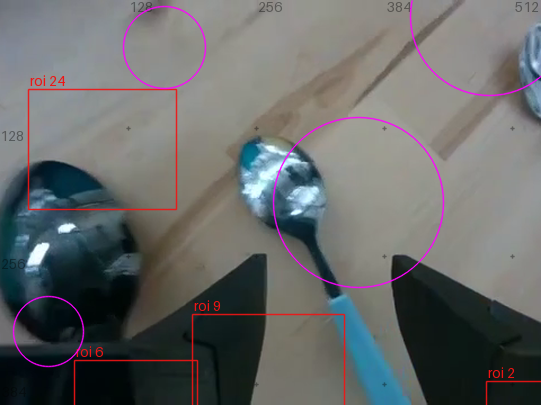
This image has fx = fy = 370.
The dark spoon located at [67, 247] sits 8 centimetres from the gripper's fingertips.
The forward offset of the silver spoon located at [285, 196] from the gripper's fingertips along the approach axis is 3 centimetres.
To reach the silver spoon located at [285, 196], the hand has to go left.
